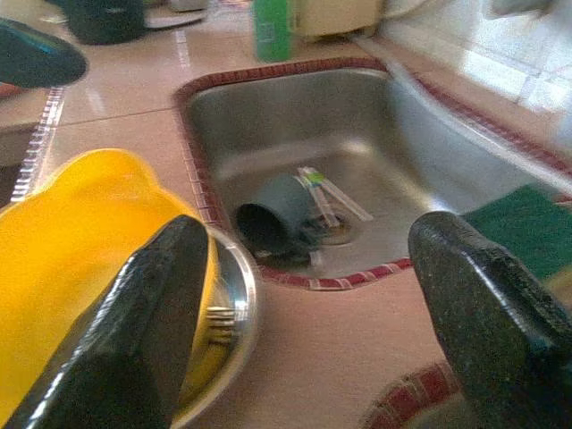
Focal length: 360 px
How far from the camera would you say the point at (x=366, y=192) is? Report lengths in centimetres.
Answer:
Looks like 56.0 cm.
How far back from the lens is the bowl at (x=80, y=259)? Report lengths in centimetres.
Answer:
Approximately 19.8 cm.
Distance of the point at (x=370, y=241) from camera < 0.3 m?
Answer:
No
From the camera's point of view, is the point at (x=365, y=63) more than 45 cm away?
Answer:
Yes
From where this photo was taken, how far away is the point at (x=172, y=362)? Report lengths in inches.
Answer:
The point at (x=172, y=362) sits about 2.8 in away.
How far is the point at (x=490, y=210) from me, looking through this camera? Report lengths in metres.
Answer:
The point at (x=490, y=210) sits about 0.260 m away.
